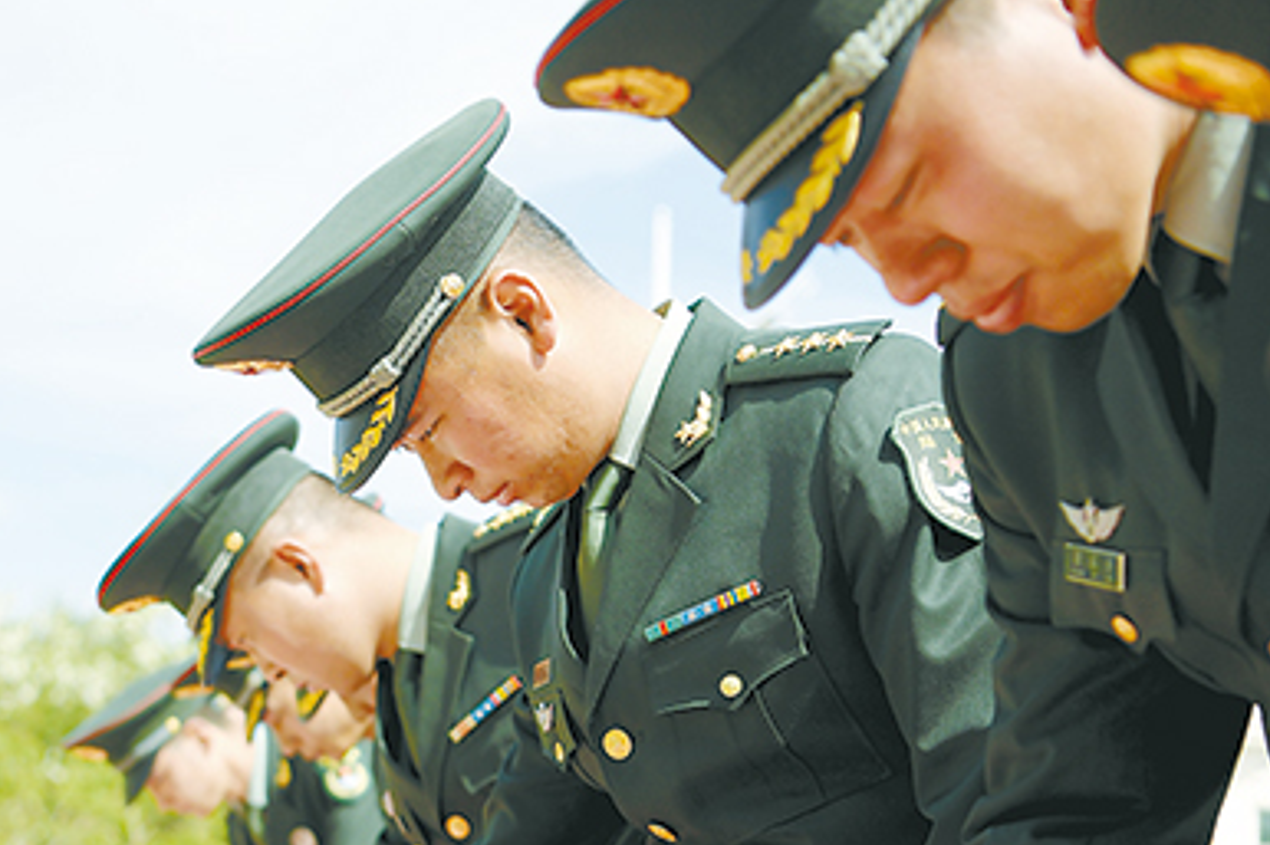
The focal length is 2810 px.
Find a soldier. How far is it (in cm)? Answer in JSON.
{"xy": [695, 705], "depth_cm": 197.9}
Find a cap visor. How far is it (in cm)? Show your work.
Pixel: (814, 185)
Opposite edges: (741, 294), (919, 27)
Apparent span = sqrt((919 - 741)^2 + (294 - 27)^2) = 321 px
Actual span ≈ 16.4 cm
Distance = focal length * actual span / apparent span = 2810 * 16.4 / 321 = 143.6 cm
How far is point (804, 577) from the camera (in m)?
1.94
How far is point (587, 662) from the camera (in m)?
2.06
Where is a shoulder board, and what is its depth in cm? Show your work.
Pixel: (804, 353)
Opposite edges: (728, 366), (889, 323)
Apparent span = sqrt((889 - 728)^2 + (366 - 323)^2) = 167 px
Actual span ≈ 12.0 cm
Distance = focal length * actual span / apparent span = 2810 * 12.0 / 167 = 201.9 cm
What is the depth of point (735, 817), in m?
1.99
